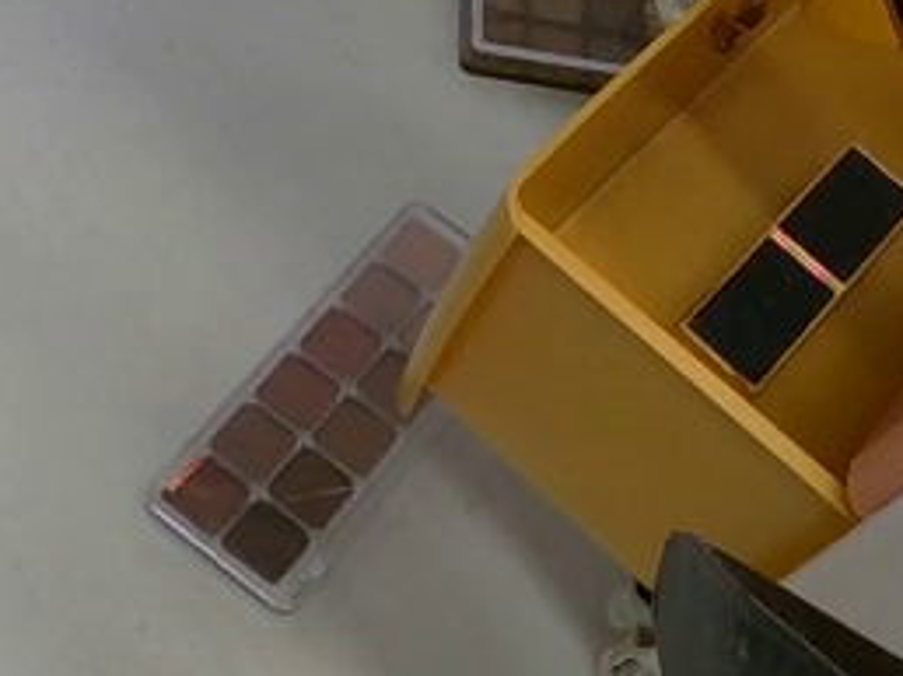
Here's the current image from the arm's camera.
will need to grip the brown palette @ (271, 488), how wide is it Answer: I'd put it at 4.6cm.
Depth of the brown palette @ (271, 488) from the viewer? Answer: It's about 38.3cm away.
